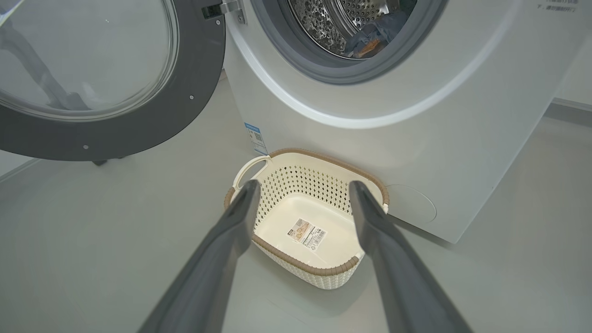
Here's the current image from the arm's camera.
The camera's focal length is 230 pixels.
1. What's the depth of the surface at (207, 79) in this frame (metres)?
0.436m
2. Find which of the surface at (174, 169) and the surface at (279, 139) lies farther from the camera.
the surface at (174, 169)
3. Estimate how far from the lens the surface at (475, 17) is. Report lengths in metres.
0.229m
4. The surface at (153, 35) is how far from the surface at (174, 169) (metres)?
0.474m
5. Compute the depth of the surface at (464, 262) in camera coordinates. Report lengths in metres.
0.426m
